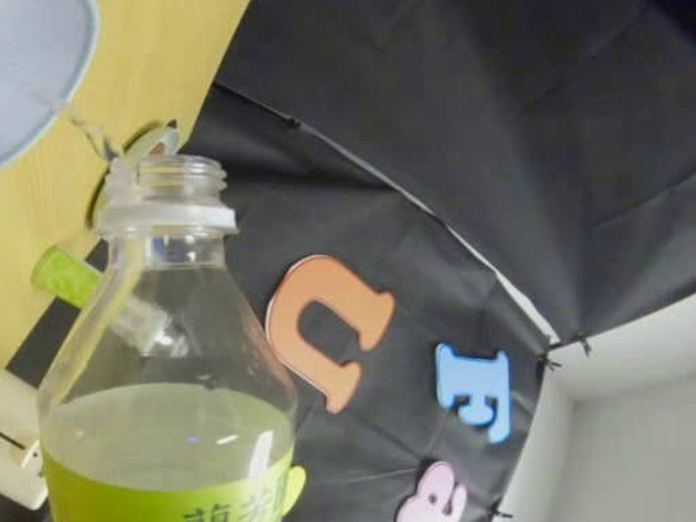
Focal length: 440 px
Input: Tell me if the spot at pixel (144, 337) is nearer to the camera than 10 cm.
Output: yes
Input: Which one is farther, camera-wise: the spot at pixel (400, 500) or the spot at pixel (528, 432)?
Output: the spot at pixel (528, 432)
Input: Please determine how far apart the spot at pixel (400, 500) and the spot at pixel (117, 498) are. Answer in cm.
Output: around 107.0 cm
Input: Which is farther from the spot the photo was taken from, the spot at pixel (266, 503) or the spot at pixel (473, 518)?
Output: the spot at pixel (473, 518)
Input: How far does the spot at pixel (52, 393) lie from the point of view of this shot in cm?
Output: around 7.3 cm
